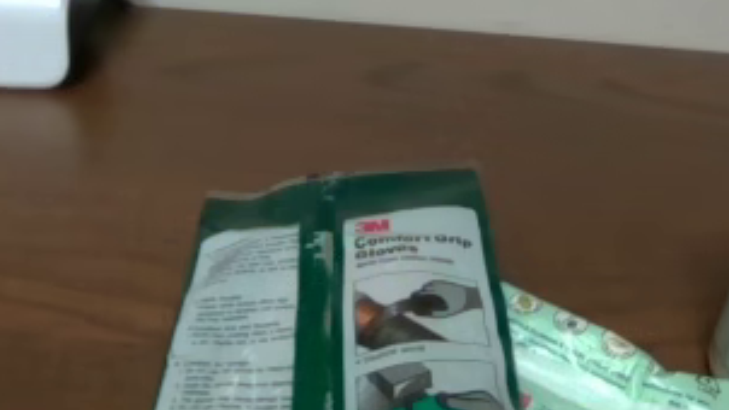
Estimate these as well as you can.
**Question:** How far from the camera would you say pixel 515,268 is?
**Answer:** Roughly 379 mm from the viewpoint.

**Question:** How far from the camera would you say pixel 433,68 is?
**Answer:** Roughly 548 mm from the viewpoint.

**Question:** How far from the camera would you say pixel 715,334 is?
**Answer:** Roughly 335 mm from the viewpoint.

